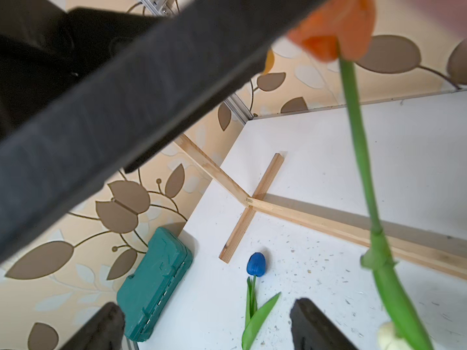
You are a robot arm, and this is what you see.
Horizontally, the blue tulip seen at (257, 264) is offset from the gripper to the right.
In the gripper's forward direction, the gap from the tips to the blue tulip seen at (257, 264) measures 0.238 metres.
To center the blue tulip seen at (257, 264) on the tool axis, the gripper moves 0.097 metres right and 0.202 metres down.
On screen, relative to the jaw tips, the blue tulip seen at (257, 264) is higher.
